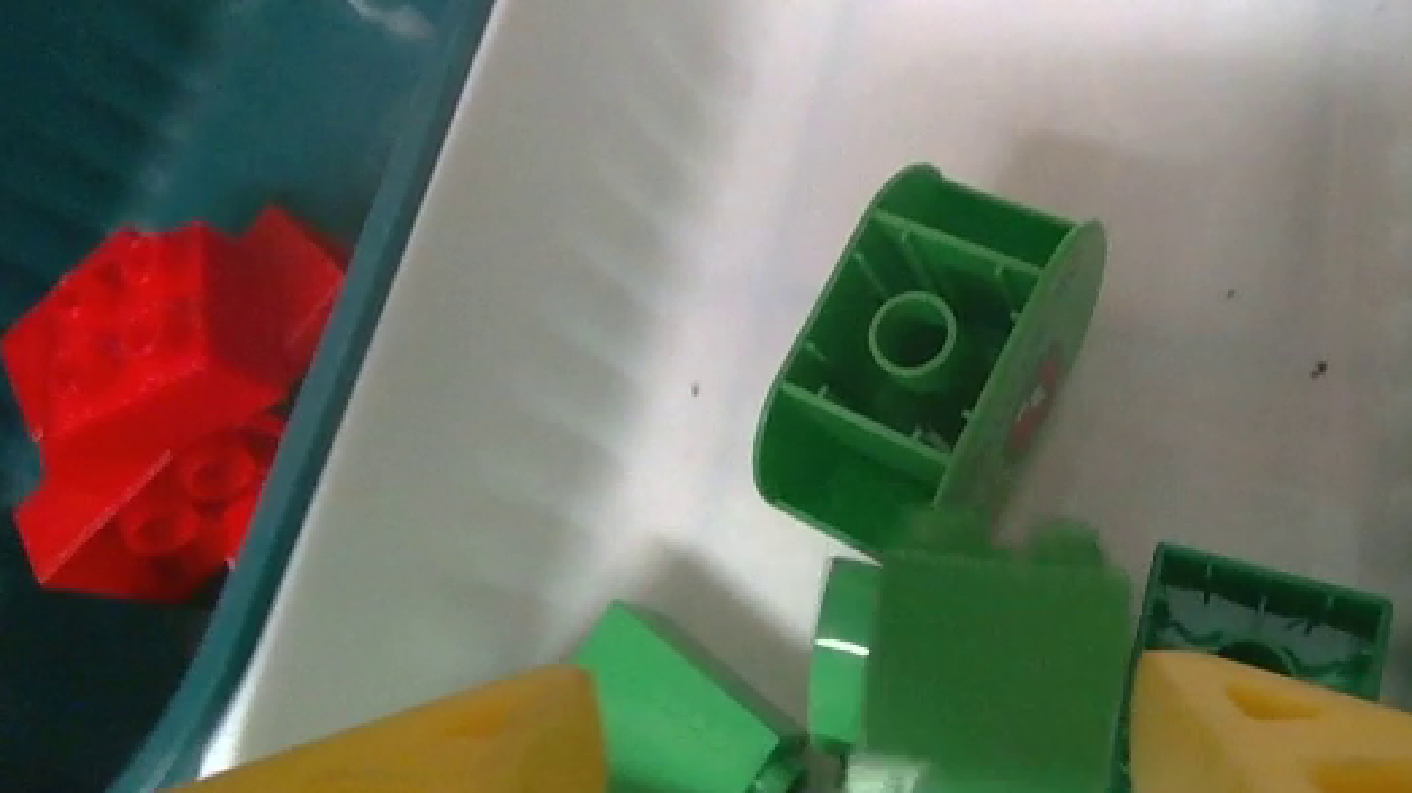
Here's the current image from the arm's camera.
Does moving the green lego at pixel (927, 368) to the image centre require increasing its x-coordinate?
no
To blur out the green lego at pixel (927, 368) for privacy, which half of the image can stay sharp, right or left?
left
